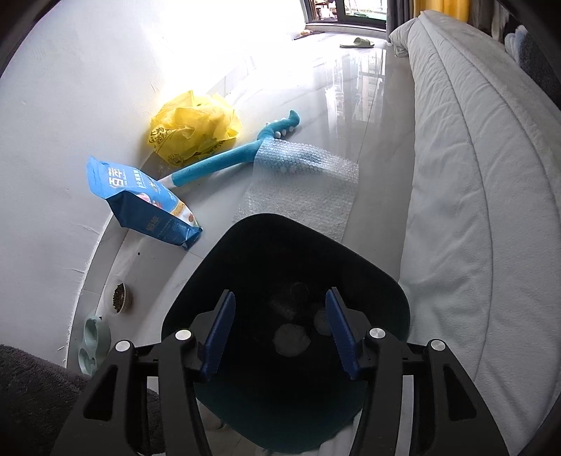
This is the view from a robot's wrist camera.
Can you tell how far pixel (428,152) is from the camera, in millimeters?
224 millimeters
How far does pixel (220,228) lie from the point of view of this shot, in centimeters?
58.0 centimeters
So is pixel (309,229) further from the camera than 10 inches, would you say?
Nope
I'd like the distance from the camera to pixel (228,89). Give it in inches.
35.2 inches
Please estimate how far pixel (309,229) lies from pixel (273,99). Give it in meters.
0.820 meters
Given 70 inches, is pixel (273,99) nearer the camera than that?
Yep
